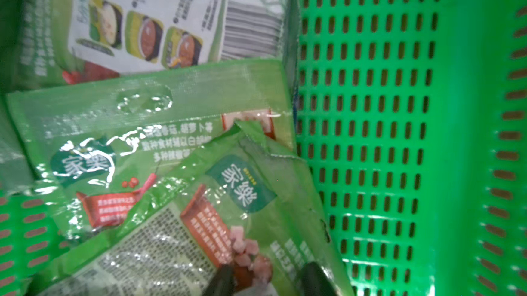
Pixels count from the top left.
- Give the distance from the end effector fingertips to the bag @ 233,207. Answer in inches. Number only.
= 1.3
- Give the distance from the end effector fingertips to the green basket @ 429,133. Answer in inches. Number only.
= 3.9
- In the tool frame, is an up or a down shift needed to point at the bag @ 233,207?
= up
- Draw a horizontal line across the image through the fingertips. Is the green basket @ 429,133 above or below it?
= above
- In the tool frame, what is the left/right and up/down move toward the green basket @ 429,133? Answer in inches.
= right: 3.0, up: 2.0
